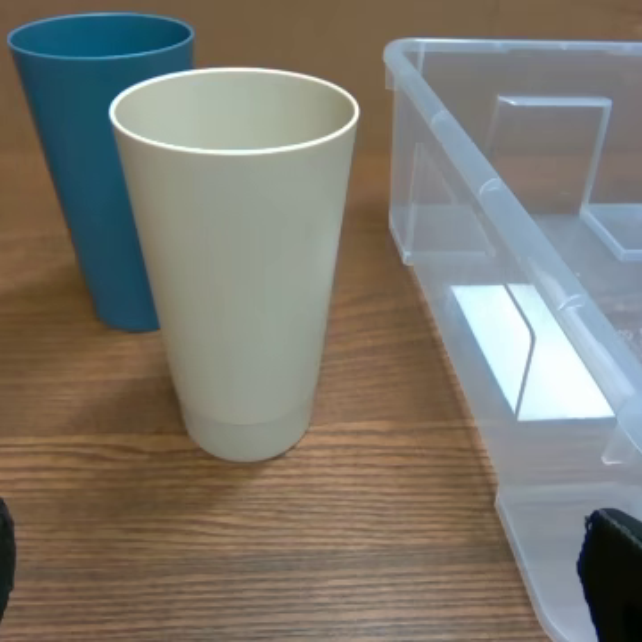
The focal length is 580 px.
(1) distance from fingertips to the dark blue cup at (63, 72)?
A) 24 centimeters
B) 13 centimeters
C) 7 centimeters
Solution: A)
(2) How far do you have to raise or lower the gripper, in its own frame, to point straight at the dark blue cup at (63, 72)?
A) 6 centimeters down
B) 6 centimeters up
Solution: B)
